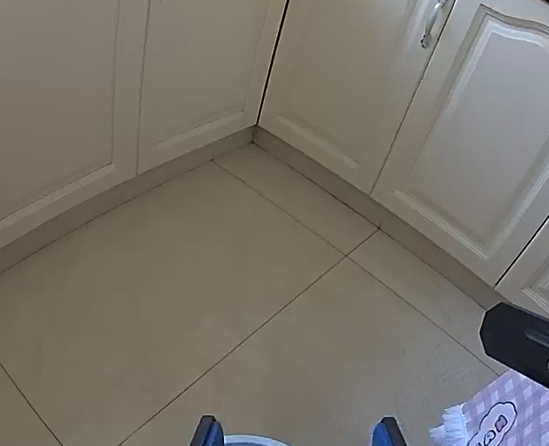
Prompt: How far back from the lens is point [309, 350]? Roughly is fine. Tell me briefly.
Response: Point [309, 350] is at a depth of 0.95 m.

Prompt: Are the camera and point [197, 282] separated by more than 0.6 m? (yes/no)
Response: Yes.

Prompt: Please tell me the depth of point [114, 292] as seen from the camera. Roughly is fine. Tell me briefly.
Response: The range from the camera to point [114, 292] is 0.95 m.

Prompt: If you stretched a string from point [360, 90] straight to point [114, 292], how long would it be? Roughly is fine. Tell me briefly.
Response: The direct distance between point [360, 90] and point [114, 292] works out to 0.76 m.

